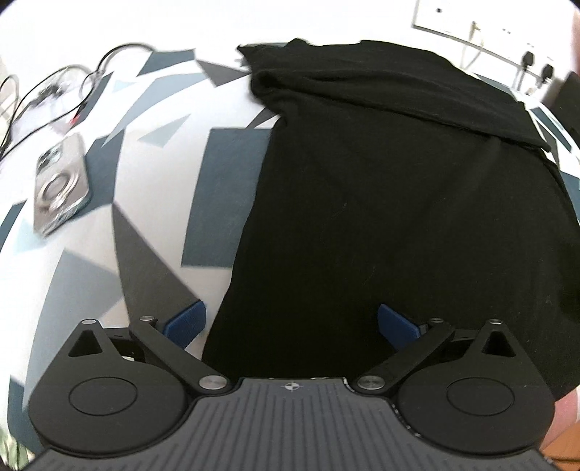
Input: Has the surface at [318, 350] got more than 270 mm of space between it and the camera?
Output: no
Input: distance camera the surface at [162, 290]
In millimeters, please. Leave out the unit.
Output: 161
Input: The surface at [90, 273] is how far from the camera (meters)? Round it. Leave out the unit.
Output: 0.17
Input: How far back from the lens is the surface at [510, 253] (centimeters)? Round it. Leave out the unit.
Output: 17
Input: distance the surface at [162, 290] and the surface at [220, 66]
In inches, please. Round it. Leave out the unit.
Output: 13
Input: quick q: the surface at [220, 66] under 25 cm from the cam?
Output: no
